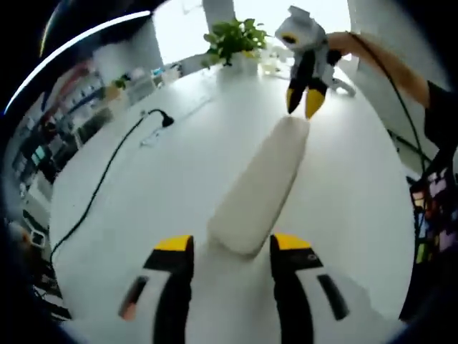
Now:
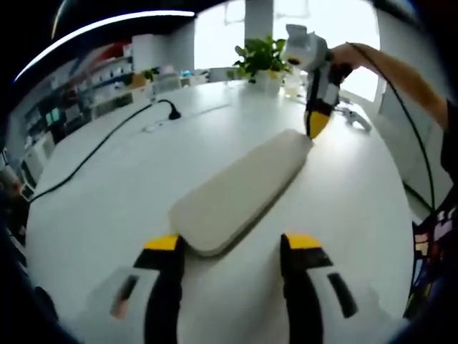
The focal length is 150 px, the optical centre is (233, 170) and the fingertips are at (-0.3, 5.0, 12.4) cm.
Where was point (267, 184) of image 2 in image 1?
[282, 174]
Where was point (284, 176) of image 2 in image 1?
[294, 165]
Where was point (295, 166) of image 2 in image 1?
[299, 150]
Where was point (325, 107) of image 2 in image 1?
[320, 87]
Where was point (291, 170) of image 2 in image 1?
[298, 156]
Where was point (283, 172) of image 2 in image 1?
[293, 161]
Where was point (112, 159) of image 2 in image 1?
[122, 184]
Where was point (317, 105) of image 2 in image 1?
[311, 85]
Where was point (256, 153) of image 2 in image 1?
[265, 150]
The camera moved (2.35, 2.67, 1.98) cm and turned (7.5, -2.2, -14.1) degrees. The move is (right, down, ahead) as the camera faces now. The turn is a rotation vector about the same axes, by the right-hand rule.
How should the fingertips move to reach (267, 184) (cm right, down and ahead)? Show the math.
Same point in image 1: (282, 174)
Lens distortion: small
With the camera's turn undone = (282, 174) rotated by (-7.5, 2.2, 14.1) degrees = (284, 207)
Disparity in y = 207 - 184 = 23 px
Pixels from centre = 207 - 170 = 37 px
Depth = (focal length × move down - pixels from centre × move ahead) / disparity = (150 × 2.67 - 37 × 1.98) / 23 = (400.5 - 73.26) / 23 = 327.24 / 23 = 14.2 cm
Right of the camera = (x - centre x) × depth / focal length = (267 - 233) × 14.2 / 150 = 3.2 cm
Down from the camera = (y - centre y) × depth / focal length = (184 - 170) × 14.2 / 150 = 1.3 cm
Offset = (right, down, depth) - fingertips = (3.2, 1.3, 14.2) - (-0.3, 5.0, 12.4) = (3.5, -3.7, 1.8) cm
Between the fingers? no
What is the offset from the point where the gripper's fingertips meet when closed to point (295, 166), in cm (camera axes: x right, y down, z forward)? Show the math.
Same point in image 1: (299, 150)
Lens distortion: small
With the camera's turn undone = (299, 150) rotated by (-7.5, 2.2, 14.1) degrees = (306, 187)
Disparity in y = 187 - 166 = 21 px
Pixels from centre = 187 - 170 = 17 px
Depth = (focal length × move down - pixels from centre × move ahead) / disparity = (150 × 2.67 - 17 × 1.98) / 21 = (400.5 - 33.66) / 21 = 366.84 / 21 = 17.5 cm
Right of the camera ≈ 7.6 cm
Down from the camera ≈ -0.4 cm
Offset = (right, down, depth) - fingertips = (7.6, -0.4, 17.5) - (-0.3, 5.0, 12.4) = (7.9, -5.4, 5.1) cm
Between the fingers? no
